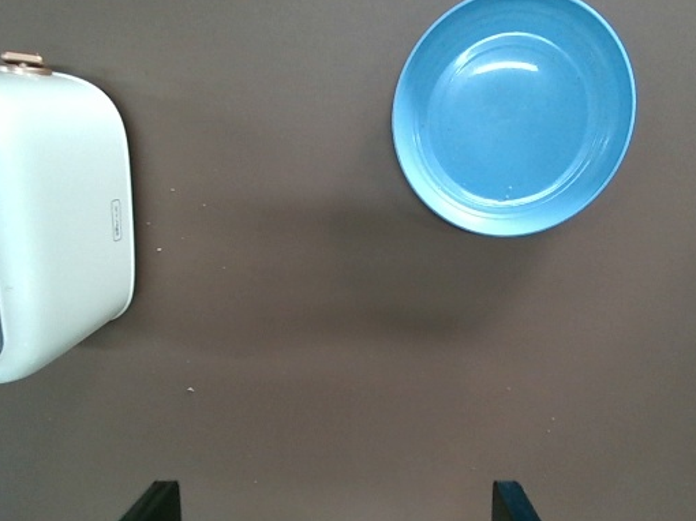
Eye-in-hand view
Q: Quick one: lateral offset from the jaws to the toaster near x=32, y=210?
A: left: 22 cm
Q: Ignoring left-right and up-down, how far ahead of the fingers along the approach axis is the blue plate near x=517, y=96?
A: 30 cm
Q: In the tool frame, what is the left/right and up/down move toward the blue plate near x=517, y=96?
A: right: 13 cm / up: 20 cm
